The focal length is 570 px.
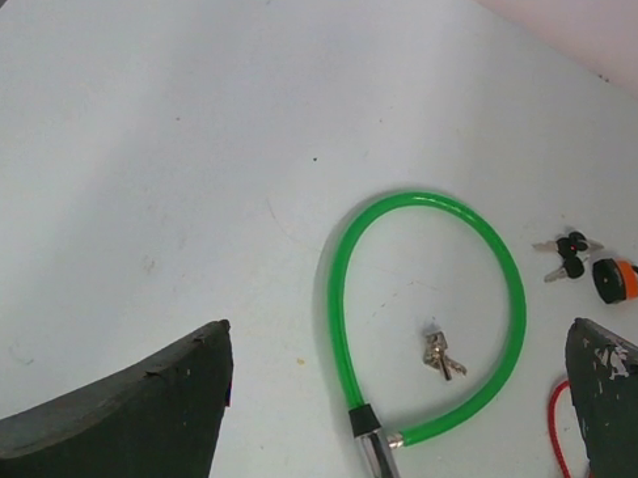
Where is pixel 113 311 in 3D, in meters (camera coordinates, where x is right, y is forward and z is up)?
(-0.134, 0.396, -0.048)

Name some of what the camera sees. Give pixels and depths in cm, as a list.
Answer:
- metal barrel [376,453]: 39.0 cm

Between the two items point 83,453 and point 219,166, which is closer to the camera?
point 83,453

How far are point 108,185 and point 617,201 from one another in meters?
0.53

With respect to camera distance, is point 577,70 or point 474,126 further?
point 577,70

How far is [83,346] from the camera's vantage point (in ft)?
1.25

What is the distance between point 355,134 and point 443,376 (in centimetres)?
23.2

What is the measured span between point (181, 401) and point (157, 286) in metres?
0.30

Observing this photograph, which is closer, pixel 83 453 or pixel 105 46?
pixel 83 453

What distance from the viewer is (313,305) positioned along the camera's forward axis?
0.44m

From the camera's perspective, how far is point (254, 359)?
1.347 feet

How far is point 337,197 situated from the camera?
0.49 meters

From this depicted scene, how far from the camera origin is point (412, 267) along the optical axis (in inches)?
19.07

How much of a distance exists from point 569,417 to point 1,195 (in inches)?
18.63

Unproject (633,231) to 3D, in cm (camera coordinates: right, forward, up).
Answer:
(36.0, 59.9, 1.0)

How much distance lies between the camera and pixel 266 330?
1.384 ft

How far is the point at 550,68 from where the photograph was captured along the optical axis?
66.7 centimetres

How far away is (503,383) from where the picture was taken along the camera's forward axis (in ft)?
1.49
